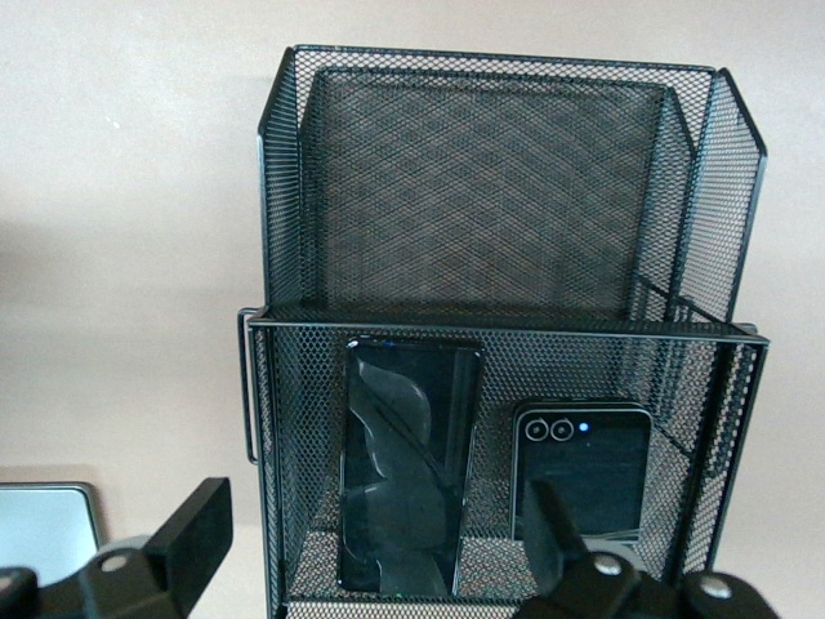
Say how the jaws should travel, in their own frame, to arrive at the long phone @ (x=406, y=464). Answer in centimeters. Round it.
Right 1 cm, down 3 cm, forward 10 cm
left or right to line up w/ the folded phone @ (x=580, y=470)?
Right
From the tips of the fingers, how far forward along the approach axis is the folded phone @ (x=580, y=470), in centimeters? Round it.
10 cm
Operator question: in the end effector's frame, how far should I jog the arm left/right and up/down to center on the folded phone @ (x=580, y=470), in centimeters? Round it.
Right 10 cm, down 4 cm
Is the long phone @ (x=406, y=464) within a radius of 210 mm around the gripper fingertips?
Yes
